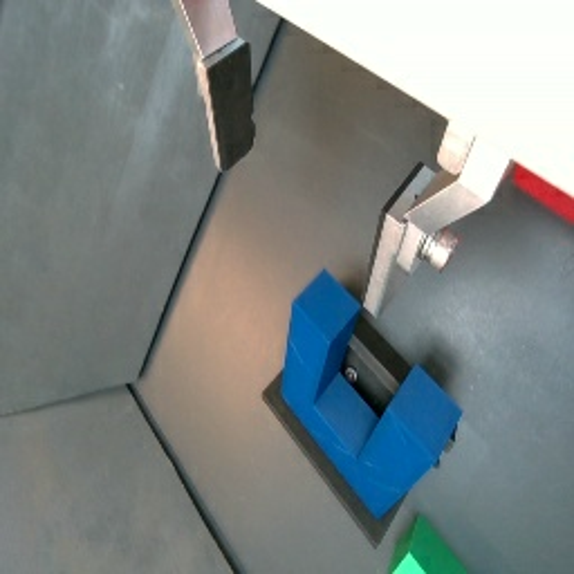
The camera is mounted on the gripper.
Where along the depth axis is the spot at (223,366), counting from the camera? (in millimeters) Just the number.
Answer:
356
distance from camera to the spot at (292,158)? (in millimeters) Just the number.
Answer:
315
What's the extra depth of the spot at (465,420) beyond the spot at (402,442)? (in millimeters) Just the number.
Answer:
63
